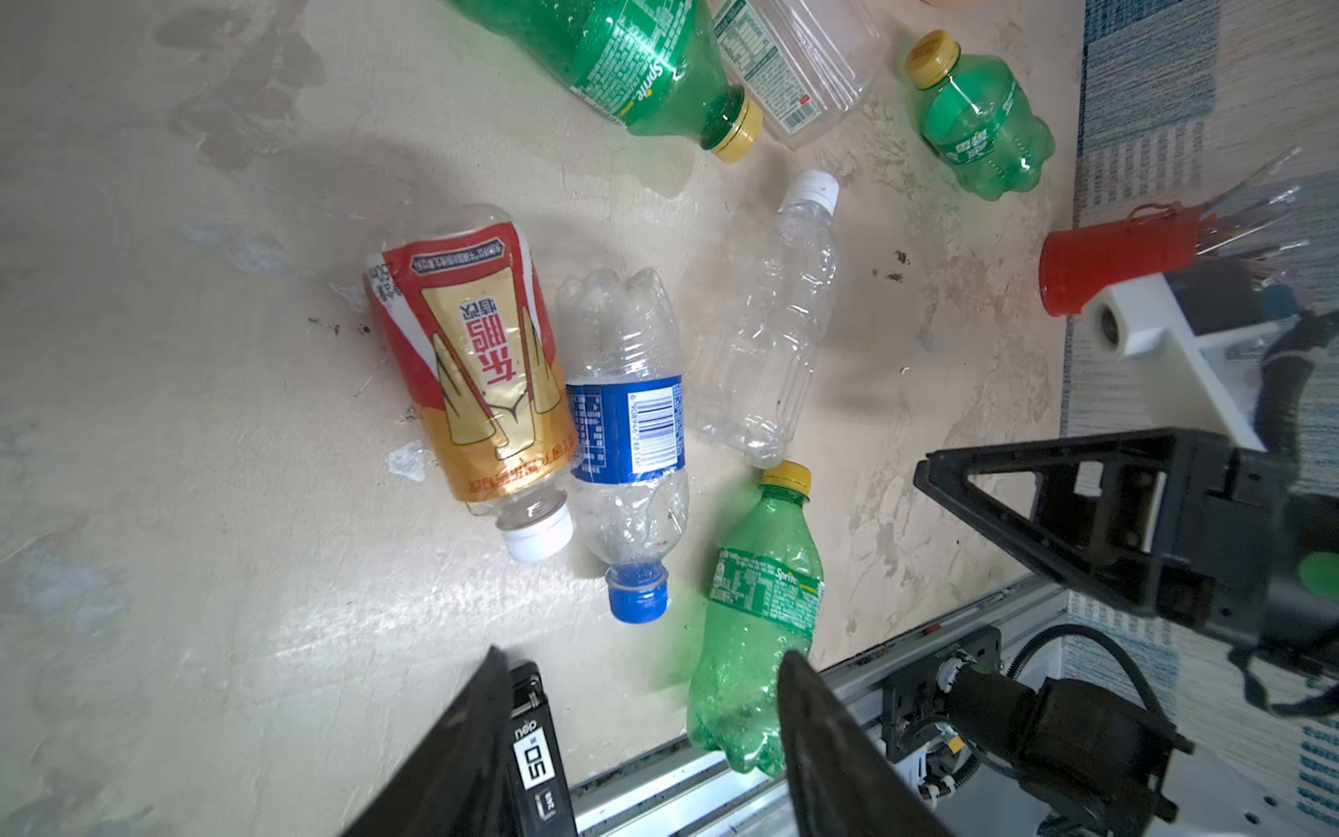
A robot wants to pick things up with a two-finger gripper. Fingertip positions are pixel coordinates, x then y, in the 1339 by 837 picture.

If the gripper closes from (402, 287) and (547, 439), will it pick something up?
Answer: No

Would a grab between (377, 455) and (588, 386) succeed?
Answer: Yes

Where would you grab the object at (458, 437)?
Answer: [[378, 411], [566, 334]]

